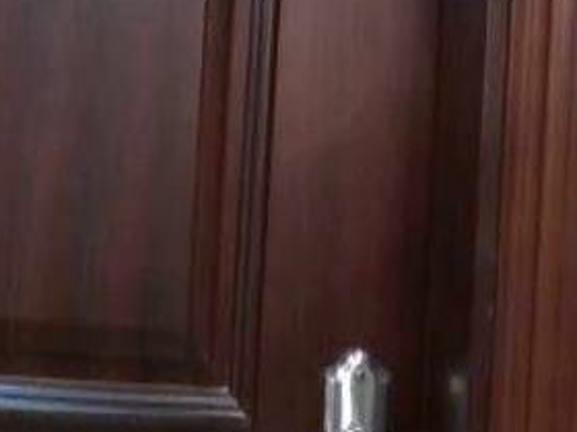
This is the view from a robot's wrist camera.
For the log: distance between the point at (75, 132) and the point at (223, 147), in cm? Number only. 9
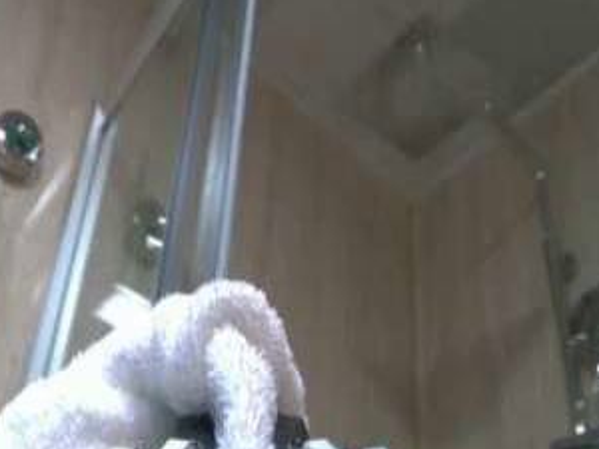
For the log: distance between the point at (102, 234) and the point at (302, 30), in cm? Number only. 58
